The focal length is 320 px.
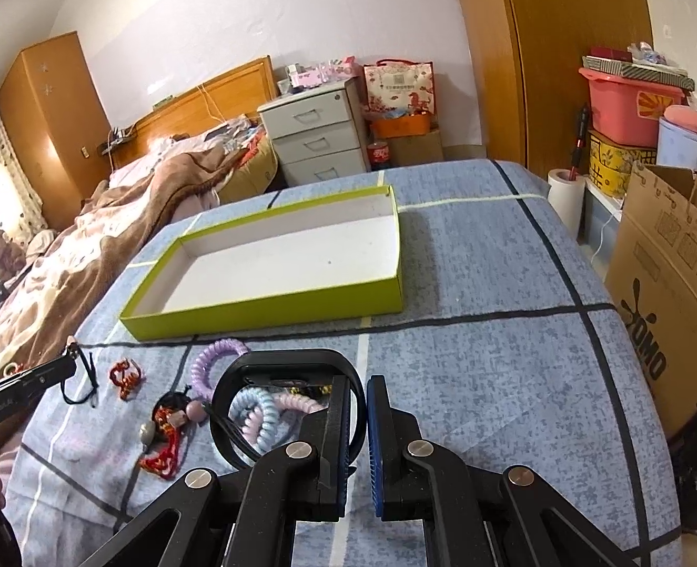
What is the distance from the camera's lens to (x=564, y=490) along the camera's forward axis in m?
0.11

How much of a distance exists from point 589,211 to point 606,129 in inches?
11.42

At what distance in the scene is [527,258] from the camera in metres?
0.23

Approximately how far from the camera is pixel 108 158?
1.81 meters

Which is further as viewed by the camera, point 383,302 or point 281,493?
point 383,302

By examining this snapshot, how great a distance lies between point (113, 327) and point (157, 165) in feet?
5.23

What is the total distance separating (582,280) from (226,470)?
0.915ft

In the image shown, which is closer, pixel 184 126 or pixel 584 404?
pixel 584 404

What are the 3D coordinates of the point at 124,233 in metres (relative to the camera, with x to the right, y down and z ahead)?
(-0.675, -0.162, 0.801)

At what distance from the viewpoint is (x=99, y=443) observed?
192mm

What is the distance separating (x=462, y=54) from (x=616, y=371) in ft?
5.78

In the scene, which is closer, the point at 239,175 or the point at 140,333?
the point at 140,333

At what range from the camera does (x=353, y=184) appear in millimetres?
413

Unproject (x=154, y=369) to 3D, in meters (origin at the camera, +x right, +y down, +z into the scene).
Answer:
(-0.174, 0.074, 0.245)

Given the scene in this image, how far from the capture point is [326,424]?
8.4 cm

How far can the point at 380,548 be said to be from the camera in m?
0.11

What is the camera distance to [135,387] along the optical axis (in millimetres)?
234
